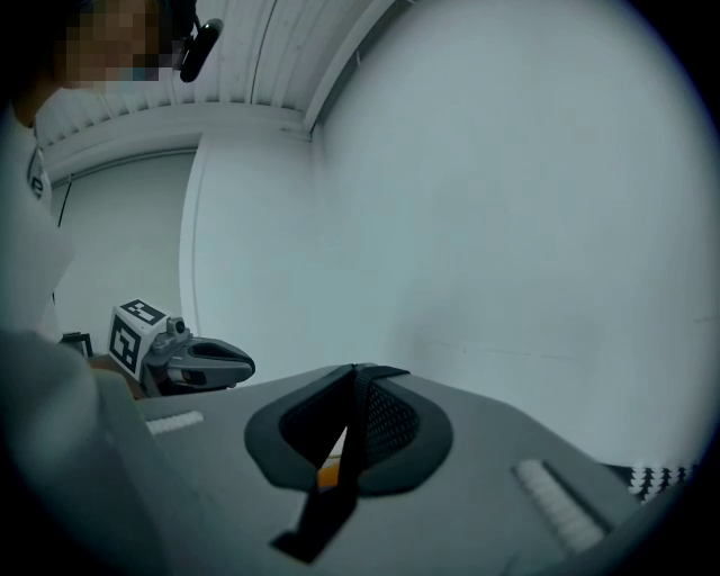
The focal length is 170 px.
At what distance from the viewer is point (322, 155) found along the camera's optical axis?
1378 mm

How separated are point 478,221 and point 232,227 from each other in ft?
5.059

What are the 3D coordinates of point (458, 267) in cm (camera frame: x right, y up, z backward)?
(32.0, 5.6, -50.6)

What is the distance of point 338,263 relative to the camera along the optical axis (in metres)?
1.187

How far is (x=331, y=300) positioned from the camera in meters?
1.304

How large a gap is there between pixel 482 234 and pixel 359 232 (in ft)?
2.172

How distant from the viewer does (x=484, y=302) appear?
43.9 cm

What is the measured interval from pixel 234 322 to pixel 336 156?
1501 mm

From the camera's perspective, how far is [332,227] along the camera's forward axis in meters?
1.231

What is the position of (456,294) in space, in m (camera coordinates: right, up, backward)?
(0.318, -0.033, -0.518)

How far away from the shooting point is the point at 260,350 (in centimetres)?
114.2

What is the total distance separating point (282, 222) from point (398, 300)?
3.762 ft

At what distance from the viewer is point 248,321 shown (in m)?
1.125

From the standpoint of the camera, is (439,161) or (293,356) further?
(293,356)

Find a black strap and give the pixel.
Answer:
(327,521)

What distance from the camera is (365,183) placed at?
2.922 ft

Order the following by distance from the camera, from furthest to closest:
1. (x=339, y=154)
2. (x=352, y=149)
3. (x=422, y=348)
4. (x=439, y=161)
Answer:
1. (x=339, y=154)
2. (x=352, y=149)
3. (x=422, y=348)
4. (x=439, y=161)

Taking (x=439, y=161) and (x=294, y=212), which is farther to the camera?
(x=294, y=212)
